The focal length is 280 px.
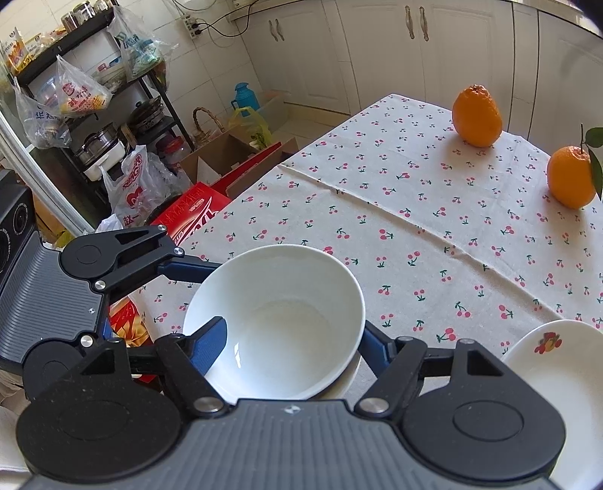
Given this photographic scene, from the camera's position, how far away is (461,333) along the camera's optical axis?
204 millimetres

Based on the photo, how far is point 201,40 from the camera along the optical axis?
125.8 cm

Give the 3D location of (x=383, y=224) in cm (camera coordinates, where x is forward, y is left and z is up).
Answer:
(29.7, -10.2, 3.8)

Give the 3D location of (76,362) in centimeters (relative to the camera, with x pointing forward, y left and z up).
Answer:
(10.4, 10.9, -5.2)

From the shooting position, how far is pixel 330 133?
1.417ft

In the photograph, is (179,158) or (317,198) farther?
(179,158)

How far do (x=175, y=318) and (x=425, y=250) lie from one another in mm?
281

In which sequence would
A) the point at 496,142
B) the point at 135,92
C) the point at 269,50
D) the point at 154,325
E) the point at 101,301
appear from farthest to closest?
1. the point at 269,50
2. the point at 135,92
3. the point at 496,142
4. the point at 154,325
5. the point at 101,301

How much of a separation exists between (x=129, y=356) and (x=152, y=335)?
244 millimetres

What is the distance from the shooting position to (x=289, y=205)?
14.02 inches

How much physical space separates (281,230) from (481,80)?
37.55 inches

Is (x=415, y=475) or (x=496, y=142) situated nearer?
(x=415, y=475)

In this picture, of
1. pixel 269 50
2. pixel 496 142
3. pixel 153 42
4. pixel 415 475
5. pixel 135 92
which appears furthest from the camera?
pixel 269 50

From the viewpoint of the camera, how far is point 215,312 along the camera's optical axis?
17.0 centimetres

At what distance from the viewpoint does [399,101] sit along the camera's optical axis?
0.450m

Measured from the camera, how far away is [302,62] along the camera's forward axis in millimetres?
1266

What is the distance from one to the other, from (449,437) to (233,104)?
72.32 inches

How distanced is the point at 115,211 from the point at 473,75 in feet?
5.228

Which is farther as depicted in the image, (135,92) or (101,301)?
(135,92)

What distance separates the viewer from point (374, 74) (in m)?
1.022

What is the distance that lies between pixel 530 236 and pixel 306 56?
4.740 ft

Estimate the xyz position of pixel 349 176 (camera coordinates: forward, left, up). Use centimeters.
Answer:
(35.5, -7.6, 10.8)

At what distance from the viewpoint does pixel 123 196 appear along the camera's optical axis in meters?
1.097
